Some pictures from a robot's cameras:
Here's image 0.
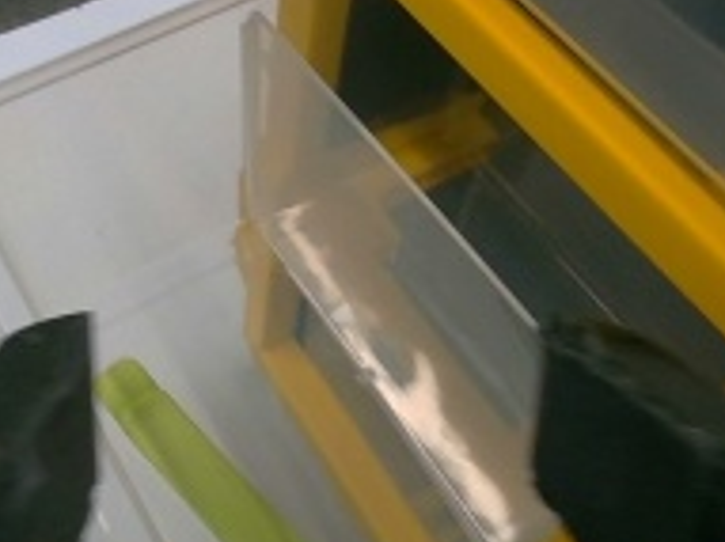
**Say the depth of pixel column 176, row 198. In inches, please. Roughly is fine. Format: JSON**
{"value_in": 8}

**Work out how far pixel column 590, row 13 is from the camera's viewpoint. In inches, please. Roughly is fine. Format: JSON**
{"value_in": 6}

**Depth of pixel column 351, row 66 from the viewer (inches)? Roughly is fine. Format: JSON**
{"value_in": 9}

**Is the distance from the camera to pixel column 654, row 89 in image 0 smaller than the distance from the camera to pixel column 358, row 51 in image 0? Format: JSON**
{"value": true}

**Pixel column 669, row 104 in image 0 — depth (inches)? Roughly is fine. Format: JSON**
{"value_in": 5}

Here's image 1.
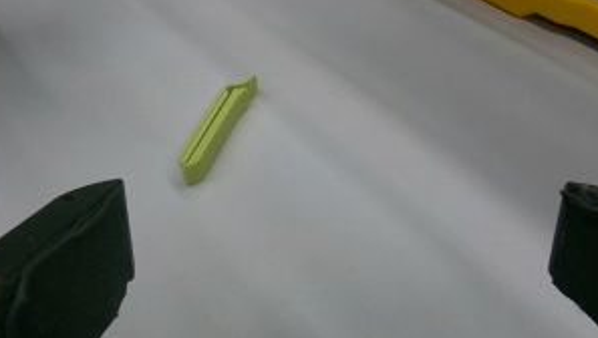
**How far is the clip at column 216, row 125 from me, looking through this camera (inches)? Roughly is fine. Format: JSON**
{"value_in": 8}

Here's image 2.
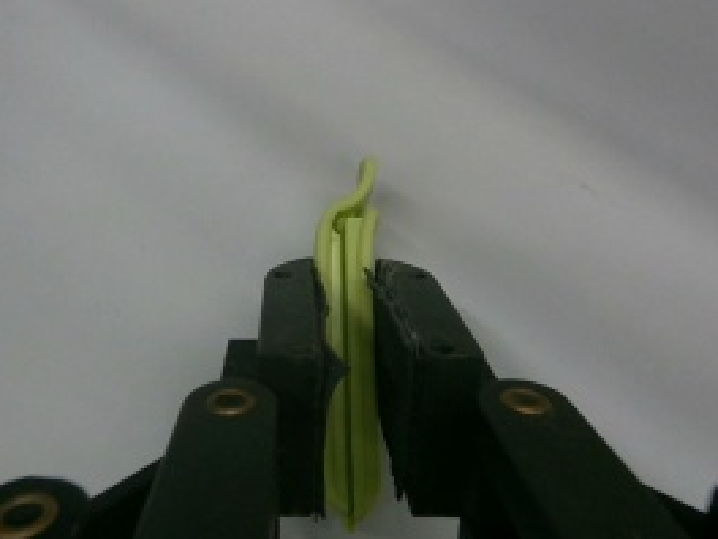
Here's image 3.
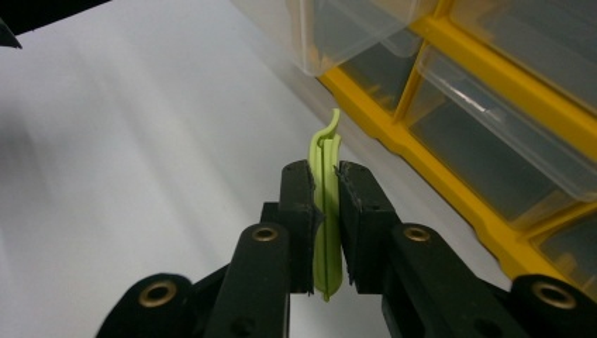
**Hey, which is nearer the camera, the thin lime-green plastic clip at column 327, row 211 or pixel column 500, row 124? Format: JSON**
{"value": "thin lime-green plastic clip at column 327, row 211"}

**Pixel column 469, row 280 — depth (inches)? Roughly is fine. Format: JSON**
{"value_in": 2}

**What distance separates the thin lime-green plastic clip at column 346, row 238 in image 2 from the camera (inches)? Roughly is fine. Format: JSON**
{"value_in": 4}

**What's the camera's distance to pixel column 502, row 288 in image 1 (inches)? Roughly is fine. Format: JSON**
{"value_in": 6}

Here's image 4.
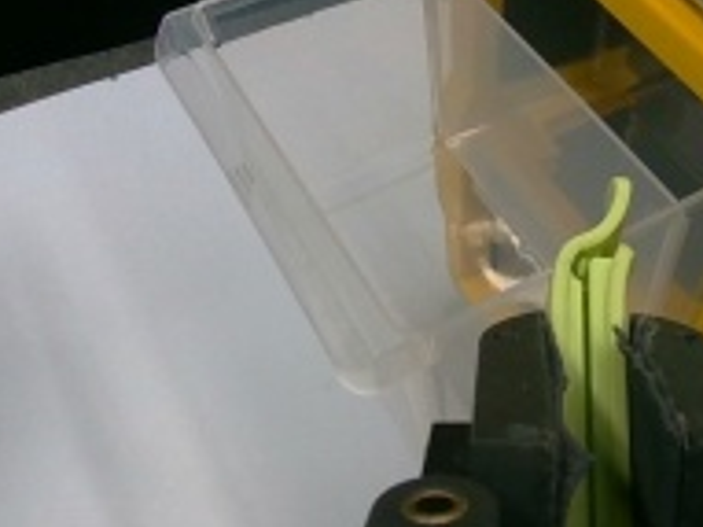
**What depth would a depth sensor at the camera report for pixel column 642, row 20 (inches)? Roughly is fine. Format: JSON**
{"value_in": 7}

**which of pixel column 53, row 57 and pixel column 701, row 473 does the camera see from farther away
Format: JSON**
{"value": "pixel column 53, row 57"}

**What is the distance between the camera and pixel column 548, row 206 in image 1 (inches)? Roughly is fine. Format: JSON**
{"value_in": 7}

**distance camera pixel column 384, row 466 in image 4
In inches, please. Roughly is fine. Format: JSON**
{"value_in": 14}

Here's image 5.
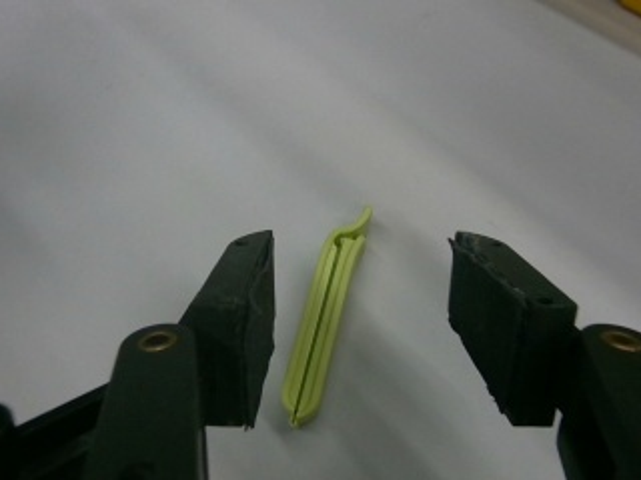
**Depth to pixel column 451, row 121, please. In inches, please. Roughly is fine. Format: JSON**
{"value_in": 7}

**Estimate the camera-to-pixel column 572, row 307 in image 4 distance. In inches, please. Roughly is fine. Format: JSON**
{"value_in": 3}

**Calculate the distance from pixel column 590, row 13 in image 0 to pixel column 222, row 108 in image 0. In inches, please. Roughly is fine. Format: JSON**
{"value_in": 4}

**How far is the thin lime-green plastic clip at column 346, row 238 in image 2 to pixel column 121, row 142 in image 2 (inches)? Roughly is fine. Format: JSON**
{"value_in": 3}

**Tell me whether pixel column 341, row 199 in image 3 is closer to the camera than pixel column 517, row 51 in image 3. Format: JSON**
{"value": true}

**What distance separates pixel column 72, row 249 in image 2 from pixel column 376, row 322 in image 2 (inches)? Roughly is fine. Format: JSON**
{"value_in": 3}

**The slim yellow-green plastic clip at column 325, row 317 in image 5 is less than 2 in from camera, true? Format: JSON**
{"value": false}

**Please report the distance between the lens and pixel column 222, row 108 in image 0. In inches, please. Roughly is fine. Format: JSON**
{"value_in": 8}

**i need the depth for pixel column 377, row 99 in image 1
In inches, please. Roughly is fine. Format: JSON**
{"value_in": 9}

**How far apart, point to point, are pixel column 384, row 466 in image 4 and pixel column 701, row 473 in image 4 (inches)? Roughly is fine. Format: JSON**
{"value_in": 11}

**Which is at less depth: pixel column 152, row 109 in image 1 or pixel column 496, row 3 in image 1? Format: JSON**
{"value": "pixel column 152, row 109 in image 1"}

